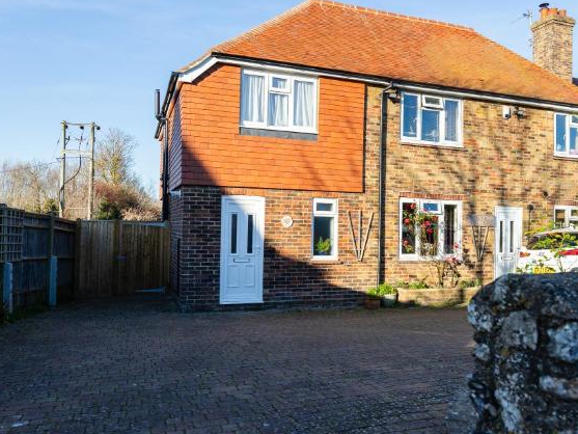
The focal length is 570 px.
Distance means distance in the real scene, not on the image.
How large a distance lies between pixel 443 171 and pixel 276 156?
4339mm

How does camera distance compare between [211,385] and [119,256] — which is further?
[119,256]

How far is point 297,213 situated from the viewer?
12.5 m

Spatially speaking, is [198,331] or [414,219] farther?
[414,219]

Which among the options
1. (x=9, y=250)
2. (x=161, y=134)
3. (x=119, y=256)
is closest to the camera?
(x=9, y=250)

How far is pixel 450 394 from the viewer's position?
5040 mm

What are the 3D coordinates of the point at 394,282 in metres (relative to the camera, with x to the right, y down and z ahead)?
(2.52, 1.56, 13.26)

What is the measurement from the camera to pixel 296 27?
1417cm

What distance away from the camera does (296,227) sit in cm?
1248

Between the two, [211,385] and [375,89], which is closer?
[211,385]

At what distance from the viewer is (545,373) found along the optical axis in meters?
1.78

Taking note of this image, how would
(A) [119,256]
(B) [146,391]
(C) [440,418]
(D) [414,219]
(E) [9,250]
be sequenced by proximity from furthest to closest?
(A) [119,256]
(D) [414,219]
(E) [9,250]
(B) [146,391]
(C) [440,418]

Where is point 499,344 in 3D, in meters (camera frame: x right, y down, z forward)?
(0.75, 0.45, 1.95)

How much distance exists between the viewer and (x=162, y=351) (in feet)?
24.8

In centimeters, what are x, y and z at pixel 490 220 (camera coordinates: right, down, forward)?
(514, 9, 1413)

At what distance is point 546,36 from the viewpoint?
18.0 metres

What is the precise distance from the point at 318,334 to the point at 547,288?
24.0 feet

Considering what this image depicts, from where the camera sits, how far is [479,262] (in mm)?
14038

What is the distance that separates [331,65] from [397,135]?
2.27 m

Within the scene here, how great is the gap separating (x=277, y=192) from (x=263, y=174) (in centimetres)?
50

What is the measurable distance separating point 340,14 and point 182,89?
6.00 metres

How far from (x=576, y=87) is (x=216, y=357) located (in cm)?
1475

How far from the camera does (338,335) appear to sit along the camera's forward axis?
28.9 ft
